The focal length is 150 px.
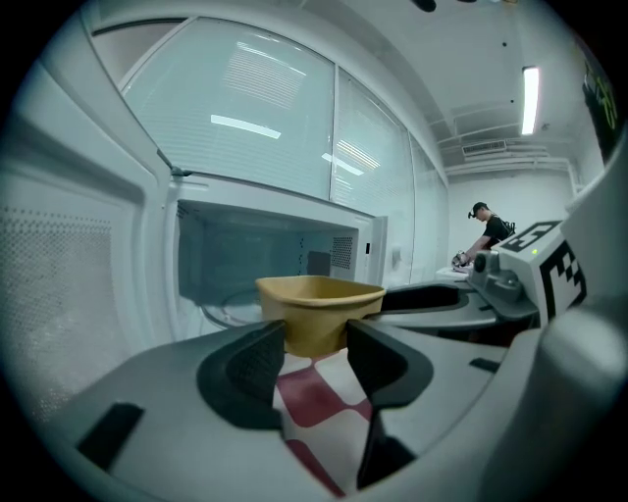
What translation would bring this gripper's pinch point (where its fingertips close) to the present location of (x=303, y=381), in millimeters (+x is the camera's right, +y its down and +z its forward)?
(-24, 130, 56)

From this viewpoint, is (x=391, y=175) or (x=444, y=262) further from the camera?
(x=444, y=262)

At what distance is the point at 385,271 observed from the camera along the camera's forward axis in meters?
0.277

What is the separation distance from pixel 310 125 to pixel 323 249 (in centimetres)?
67.5

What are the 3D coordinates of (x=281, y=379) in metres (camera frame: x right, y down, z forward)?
(-0.047, 0.182, 0.166)

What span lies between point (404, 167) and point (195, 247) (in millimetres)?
1655

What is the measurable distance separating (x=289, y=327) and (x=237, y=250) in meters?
0.377

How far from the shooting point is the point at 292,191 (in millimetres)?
193

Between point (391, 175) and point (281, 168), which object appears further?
point (391, 175)

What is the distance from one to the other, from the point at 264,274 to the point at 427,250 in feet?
6.418

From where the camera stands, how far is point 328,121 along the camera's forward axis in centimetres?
67.2

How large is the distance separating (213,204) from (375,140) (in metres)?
1.229

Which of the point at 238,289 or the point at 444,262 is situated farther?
the point at 444,262

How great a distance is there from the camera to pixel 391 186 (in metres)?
1.032

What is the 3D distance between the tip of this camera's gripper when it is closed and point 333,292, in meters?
0.056

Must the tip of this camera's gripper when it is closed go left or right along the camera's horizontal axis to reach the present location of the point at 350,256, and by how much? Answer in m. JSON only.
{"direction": "right", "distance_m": 0.063}

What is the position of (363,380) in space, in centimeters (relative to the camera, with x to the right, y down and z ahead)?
(3.0, 8.1, 7.1)

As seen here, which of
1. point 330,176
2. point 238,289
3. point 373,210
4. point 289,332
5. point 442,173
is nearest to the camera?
point 289,332

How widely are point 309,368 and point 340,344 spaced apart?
0.150 meters

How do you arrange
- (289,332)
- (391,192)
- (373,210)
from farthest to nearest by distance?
(391,192), (373,210), (289,332)

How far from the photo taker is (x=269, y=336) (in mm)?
74

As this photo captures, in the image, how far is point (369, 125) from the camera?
2.878 ft

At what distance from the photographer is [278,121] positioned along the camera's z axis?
526 millimetres

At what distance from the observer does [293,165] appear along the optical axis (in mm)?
590

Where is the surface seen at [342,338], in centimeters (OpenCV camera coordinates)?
(2.1, 6.5, 9.8)

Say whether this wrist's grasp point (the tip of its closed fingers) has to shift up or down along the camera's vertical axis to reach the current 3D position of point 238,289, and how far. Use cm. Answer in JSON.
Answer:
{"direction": "down", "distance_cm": 6.5}

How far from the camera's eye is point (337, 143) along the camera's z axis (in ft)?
2.337
